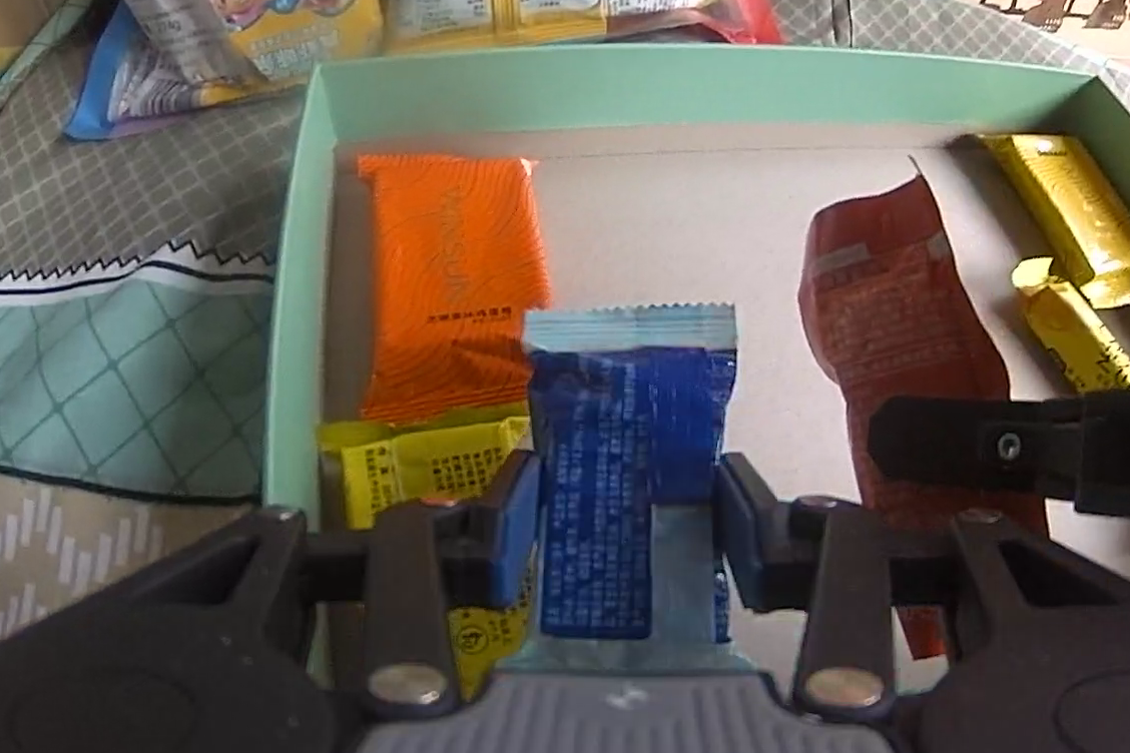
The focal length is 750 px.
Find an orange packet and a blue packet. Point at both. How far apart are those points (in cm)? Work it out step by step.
Orange packet: at (457, 249), depth ~ 24.8 cm
Blue packet: at (629, 390), depth ~ 15.4 cm
Gap in the image plane ~ 6.7 cm
Depth gap = 24.8 - 15.4 = 9.4 cm
Distance = sqrt(gap in the image plane**2 + depth gap**2) = sqrt(6.7**2 + 9.4**2) = 11.5 cm
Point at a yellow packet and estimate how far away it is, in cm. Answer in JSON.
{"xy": [1103, 249], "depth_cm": 29.1}
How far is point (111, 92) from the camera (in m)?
0.310
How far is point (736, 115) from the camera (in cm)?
30.9
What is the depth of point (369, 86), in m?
0.262
